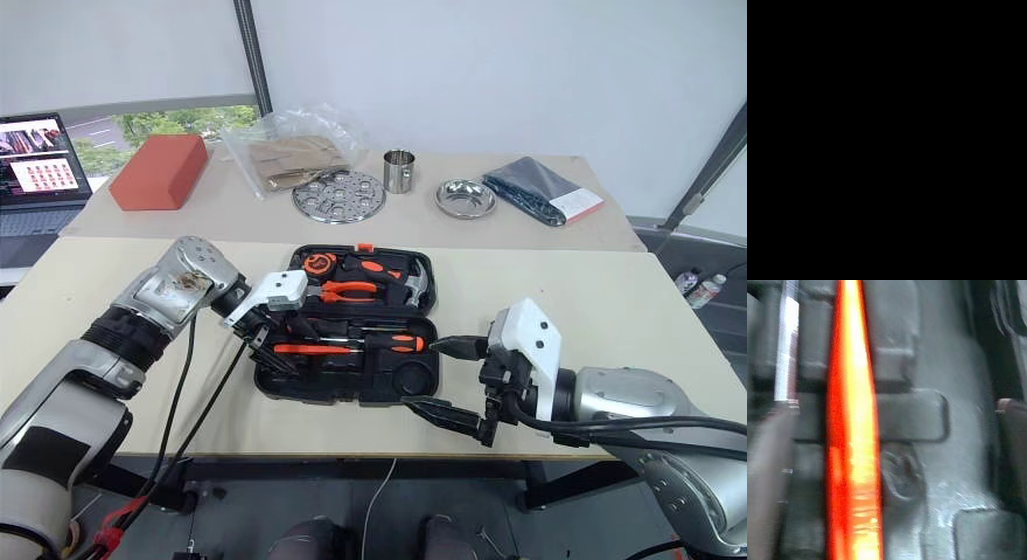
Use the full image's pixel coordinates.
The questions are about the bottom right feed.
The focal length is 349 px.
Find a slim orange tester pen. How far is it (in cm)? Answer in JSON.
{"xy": [852, 437], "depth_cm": 10.5}
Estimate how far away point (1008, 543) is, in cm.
11.8
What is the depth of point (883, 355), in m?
0.116
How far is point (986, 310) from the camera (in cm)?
13.8
